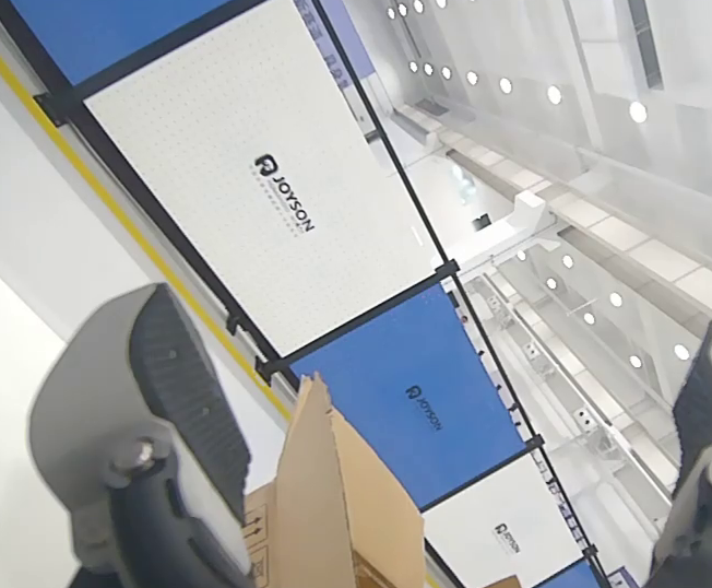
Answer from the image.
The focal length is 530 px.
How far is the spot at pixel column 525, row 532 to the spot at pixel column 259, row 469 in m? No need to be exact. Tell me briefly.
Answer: roughly 2.5 meters
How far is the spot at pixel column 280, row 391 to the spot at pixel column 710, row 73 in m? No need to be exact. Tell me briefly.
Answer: roughly 7.4 meters
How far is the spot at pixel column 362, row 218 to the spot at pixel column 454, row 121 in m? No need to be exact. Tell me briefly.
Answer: roughly 11.2 meters
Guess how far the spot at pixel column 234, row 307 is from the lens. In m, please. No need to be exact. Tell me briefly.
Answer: It's roughly 2.8 meters from the lens.
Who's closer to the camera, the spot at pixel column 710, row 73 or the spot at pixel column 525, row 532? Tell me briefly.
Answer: the spot at pixel column 525, row 532
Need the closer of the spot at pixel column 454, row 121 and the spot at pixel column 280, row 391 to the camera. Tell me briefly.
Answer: That's the spot at pixel column 280, row 391.
